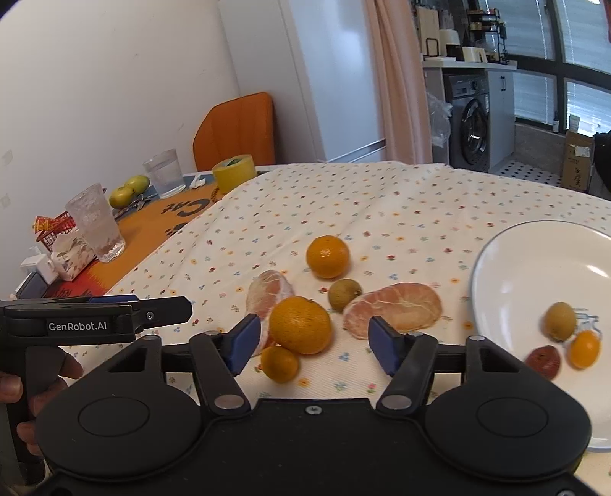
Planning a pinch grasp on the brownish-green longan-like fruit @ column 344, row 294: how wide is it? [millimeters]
Roughly 27 mm
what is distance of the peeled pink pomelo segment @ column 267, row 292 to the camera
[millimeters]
Roughly 230 mm
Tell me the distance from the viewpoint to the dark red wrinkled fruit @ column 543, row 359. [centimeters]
Roughly 11.6 cm
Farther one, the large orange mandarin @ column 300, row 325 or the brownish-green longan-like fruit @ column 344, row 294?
The brownish-green longan-like fruit
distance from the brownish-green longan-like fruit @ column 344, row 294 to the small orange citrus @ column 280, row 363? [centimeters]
Roughly 7.0 cm
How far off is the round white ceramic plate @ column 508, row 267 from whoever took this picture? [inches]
Roughly 7.3 in
